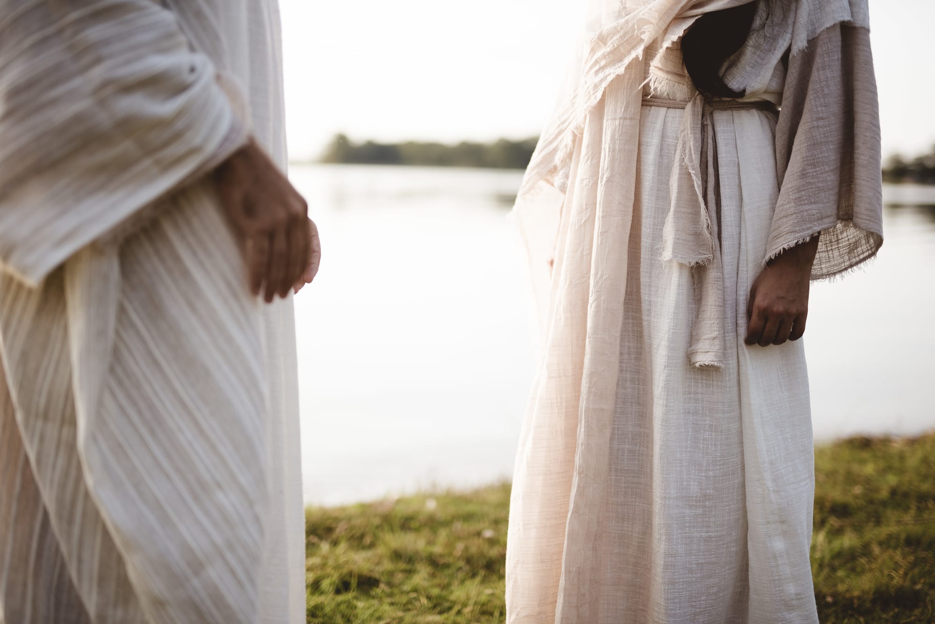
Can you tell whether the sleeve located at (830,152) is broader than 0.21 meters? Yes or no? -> No.
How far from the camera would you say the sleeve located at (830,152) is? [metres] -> Maybe 1.63 meters.
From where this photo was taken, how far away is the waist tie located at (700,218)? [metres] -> It's roughly 1.68 meters from the lens.
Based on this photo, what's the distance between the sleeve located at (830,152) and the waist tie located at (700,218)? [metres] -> That's roughly 0.21 meters.
